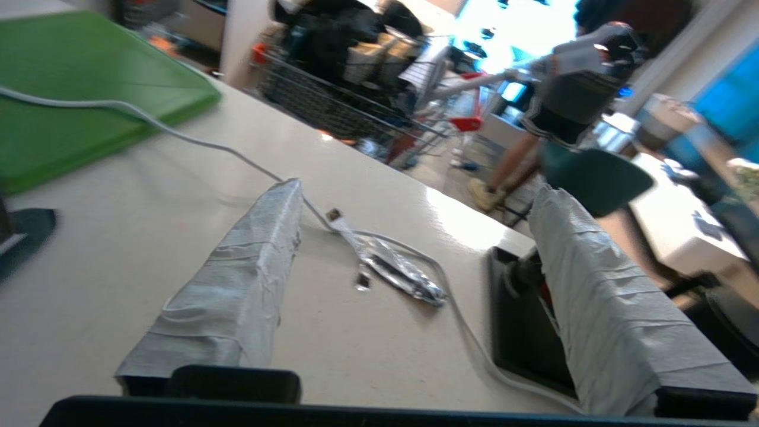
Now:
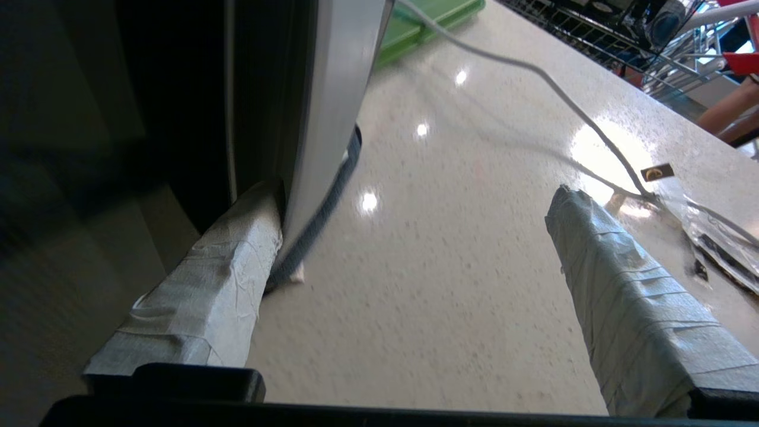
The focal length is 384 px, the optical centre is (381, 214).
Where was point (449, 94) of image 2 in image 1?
[169, 172]
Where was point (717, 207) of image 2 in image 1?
[395, 233]
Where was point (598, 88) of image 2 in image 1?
[318, 154]
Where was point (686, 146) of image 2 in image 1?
[384, 191]
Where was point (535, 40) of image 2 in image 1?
[270, 121]
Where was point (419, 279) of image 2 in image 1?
[91, 318]
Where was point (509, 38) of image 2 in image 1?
[245, 122]
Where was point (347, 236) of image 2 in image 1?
[27, 295]
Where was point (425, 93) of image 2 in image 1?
[146, 173]
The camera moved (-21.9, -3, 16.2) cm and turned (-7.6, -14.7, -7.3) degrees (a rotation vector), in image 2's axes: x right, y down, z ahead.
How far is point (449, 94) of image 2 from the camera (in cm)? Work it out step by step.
In image 1: (169, 172)
Lens distortion: small
With the camera's turn undone = (169, 172) rotated by (7.6, 14.7, 7.3) degrees = (289, 107)
Parallax in x = 289 - 449 = -160 px
Pixels from centre = 289 - 381 = -92 px
Depth = (focal length * move right - pixels from centre * move ahead) / parallax = (384 * (-21.9) - (-92) * 16.2) / (-160) = (-8409.6 - (-1490.4)) / (-160) = -6919.2 / (-160) = 43.2 cm
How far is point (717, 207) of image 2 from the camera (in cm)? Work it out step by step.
In image 1: (395, 233)
Lens distortion: small
With the camera's turn undone = (395, 233) rotated by (7.6, 14.7, 7.3) degrees = (497, 190)
Parallax in x = 497 - 717 = -220 px
Pixels from centre = 497 - 381 = 116 px
Depth = (focal length * move right - pixels from centre * move ahead) / parallax = (384 * (-21.9) - 116 * 16.2) / (-220) = (-8409.6 - 1879.2) / (-220) = -10288.8 / (-220) = 46.8 cm
